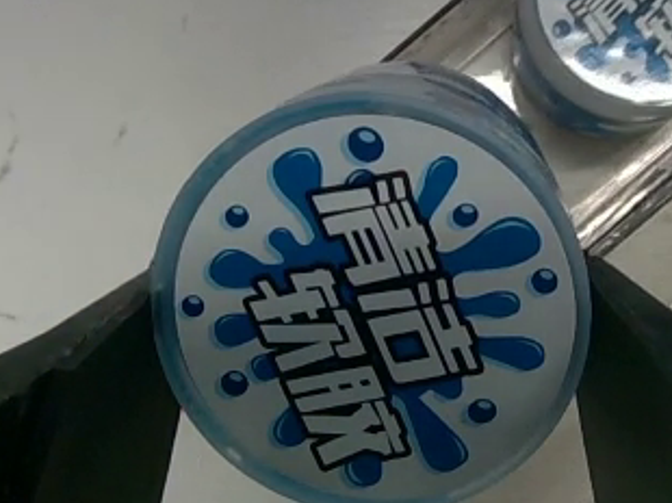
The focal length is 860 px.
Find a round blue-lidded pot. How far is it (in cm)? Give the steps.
Pixel: (369, 278)
Edge pixels: (278, 112), (470, 496)
Size in the image = √((470 − 278)² + (496 − 112)²) = 429 px
Physical size ≈ 6.1 cm
Depth = focal length × physical size ÷ size in the image = 860 × 6.1 ÷ 429 = 12.2 cm
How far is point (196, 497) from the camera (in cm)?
29.4
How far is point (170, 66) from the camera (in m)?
0.304
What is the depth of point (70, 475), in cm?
9.4
